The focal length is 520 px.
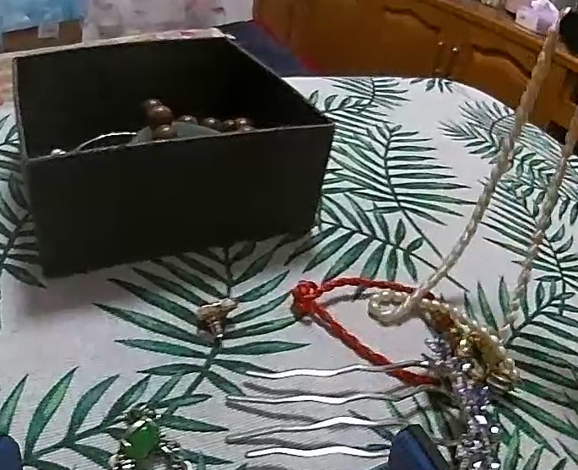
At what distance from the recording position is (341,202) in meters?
0.28

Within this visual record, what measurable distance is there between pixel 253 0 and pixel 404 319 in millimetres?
2343

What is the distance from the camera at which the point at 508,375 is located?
0.20 m

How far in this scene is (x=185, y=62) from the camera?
0.955ft

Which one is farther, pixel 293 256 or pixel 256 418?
pixel 293 256

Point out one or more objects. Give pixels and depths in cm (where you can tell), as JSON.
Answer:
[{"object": "black box", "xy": [173, 160], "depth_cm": 18.9}, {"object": "small earring", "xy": [216, 316], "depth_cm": 18.6}, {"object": "pearl necklace", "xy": [486, 202]}, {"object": "silver hair comb", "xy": [309, 400], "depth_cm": 17.3}, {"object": "wooden sideboard", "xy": [445, 25], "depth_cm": 145.6}, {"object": "green-stone chain", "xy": [148, 464]}]

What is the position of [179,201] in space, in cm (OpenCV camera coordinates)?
(-4.3, -1.4, 20.3)

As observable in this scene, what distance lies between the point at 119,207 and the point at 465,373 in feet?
0.47

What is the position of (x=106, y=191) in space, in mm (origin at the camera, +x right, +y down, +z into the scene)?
(-67, -17, 183)

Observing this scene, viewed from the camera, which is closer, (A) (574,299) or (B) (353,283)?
(B) (353,283)

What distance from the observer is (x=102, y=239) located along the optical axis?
196 mm

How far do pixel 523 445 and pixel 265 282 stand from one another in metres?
0.12

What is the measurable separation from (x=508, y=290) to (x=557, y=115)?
120.4 centimetres

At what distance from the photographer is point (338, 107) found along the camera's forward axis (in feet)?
1.24

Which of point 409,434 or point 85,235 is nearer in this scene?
point 409,434

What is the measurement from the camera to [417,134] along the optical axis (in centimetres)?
37.0

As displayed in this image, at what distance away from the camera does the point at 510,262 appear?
262mm

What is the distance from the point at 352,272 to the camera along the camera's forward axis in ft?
0.76
